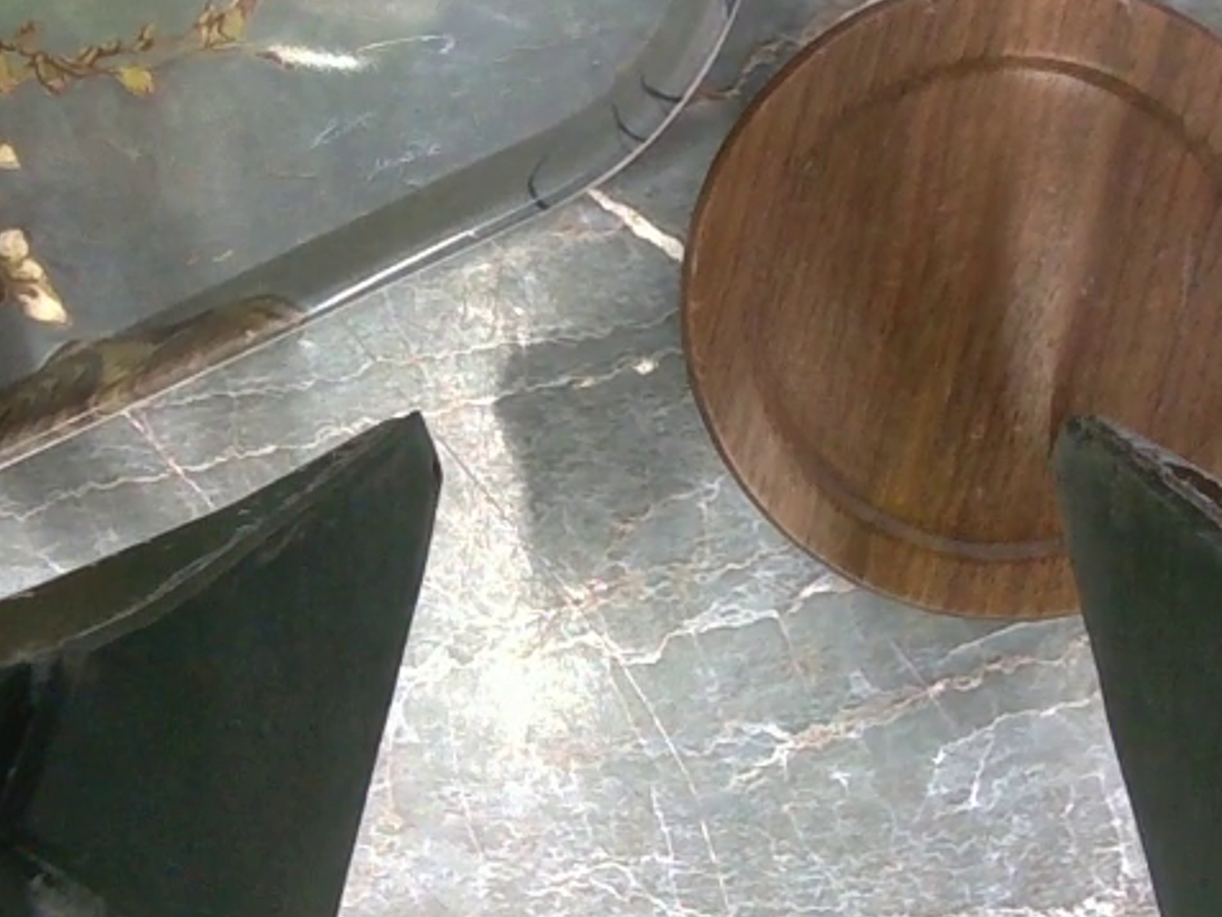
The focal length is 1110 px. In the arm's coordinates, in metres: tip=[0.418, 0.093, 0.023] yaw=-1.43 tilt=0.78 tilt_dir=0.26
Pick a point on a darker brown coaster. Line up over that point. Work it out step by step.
Darker brown coaster: at (1018, 244)
Where the gripper would land: (747, 425)
Offset right in the image ≈ 0.038 m
Offset up in the image ≈ 0.026 m
Image right, in the arm's axes = (cos(yaw), sin(yaw)) = (cos(-1.43), sin(-1.43)) = (0.140, -0.990)
Image up, in the arm's axes = (-sin(yaw), cos(yaw)) = (0.990, 0.140)
Move = offset right × image right + offset up × image up = 0.038 × (0.140, -0.990) + 0.026 × (0.990, 0.140) = (0.031, -0.034) m
Goal = tip + move = (0.418, 0.093) + (0.031, -0.034) = (0.449, 0.059) m
Distance to move = √(0.031² + (-0.034)²) = 0.046 m
Lined up already (within 0.02 m)? 0.046 ≥ 0.02, so no
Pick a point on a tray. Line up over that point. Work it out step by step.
Tray: at (377, 26)
Where the gripper would land: (747, 425)
Offset right in the image ≈ -0.054 m
Offset up in the image ≈ 0.057 m
Image right, in the arm's axes = (cos(yaw), sin(yaw)) = (cos(-1.43), sin(-1.43)) = (0.140, -0.990)
Image up, in the arm's axes = (-sin(yaw), cos(yaw)) = (0.990, 0.140)
Move = offset right × image right + offset up × image up = -0.054 × (0.140, -0.990) + 0.057 × (0.990, 0.140) = (0.049, 0.061) m
Goal = tip + move = (0.418, 0.093) + (0.049, 0.061) = (0.467, 0.154) m
Distance to move = √(0.049² + 0.061²) = 0.078 m
Lined up already (within 0.02 m)? 0.078 ≥ 0.02, so no
